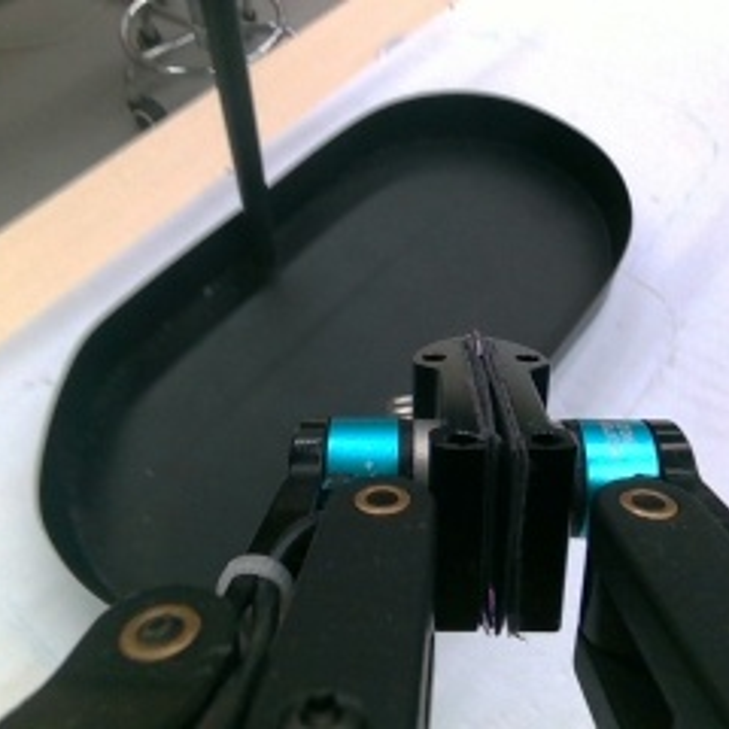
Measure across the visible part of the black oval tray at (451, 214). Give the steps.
Physical size ≈ 29.7 cm
Edges: (43, 513), (591, 146)
Apparent size = √((591 − 43)² + (513 − 146)²) = 660 px
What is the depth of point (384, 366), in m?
0.29
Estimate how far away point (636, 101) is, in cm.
39.6
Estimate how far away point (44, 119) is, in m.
1.39
